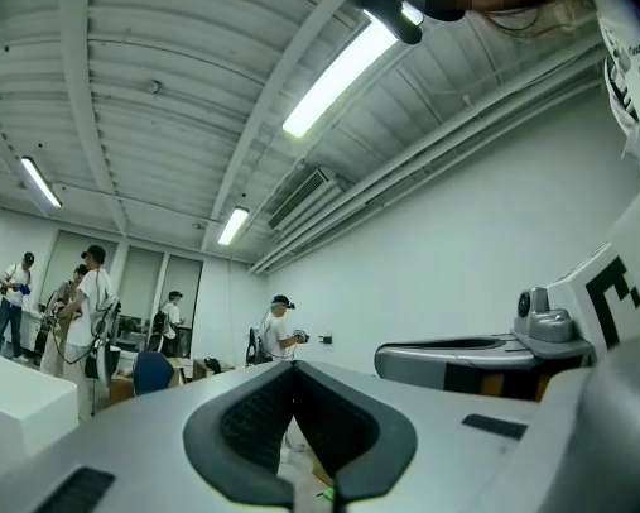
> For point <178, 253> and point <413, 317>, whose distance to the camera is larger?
Point <178, 253>
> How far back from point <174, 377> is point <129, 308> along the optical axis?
109 centimetres
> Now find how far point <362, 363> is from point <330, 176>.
218 centimetres
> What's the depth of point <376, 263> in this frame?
231 centimetres
